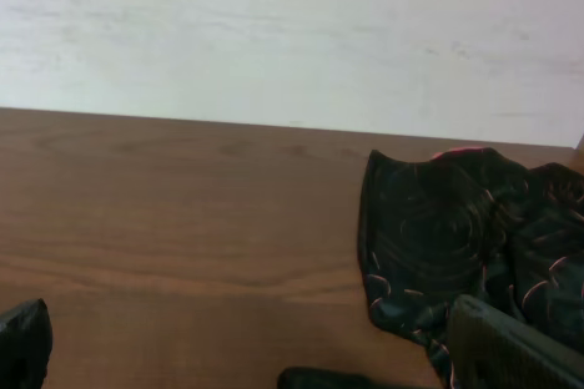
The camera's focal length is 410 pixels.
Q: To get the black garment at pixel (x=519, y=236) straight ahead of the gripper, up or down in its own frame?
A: down
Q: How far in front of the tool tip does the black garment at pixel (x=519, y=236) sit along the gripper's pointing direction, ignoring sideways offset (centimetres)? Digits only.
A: 24.6
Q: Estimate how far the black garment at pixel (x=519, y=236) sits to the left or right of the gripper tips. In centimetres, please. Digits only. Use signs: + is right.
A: +25.0
